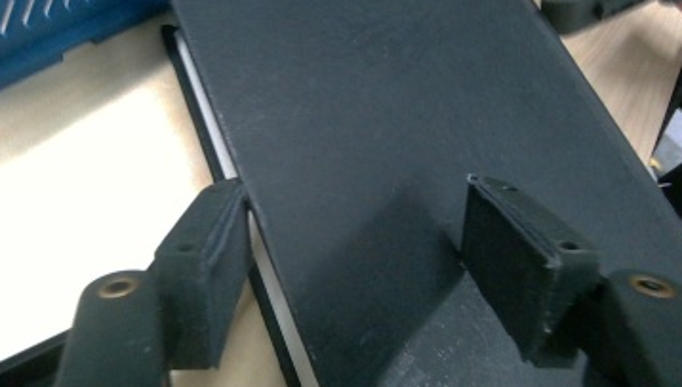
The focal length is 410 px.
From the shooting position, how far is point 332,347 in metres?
0.087

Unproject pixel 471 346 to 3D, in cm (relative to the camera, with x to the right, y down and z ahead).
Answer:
(2.9, 3.4, 9.6)

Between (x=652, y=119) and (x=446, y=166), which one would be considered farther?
(x=652, y=119)

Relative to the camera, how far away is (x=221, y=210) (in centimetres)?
8.1

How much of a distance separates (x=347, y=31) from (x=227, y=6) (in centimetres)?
3.8

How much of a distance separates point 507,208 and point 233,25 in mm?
84

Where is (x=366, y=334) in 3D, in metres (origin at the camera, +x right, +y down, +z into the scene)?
(0.005, 0.030, 0.090)

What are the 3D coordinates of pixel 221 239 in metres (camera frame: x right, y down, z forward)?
(-0.022, 0.008, 0.075)

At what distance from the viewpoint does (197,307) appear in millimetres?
66

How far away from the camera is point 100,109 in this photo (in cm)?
12.7

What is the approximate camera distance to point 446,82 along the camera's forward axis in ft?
0.457

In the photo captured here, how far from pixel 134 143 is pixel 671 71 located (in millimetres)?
320

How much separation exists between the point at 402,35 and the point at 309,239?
8.4 centimetres

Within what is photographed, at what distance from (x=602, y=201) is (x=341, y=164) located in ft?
0.315

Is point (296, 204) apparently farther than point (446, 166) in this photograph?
No

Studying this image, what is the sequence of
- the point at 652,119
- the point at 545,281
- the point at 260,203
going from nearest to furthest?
the point at 545,281
the point at 260,203
the point at 652,119

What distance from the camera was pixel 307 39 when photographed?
120 mm

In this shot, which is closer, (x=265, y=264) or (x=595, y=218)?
(x=265, y=264)

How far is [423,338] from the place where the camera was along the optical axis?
94 mm

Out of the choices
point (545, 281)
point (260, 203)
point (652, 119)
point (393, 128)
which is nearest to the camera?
point (545, 281)

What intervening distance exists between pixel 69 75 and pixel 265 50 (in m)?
0.069

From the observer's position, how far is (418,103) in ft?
0.421

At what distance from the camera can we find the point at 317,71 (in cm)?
11.6
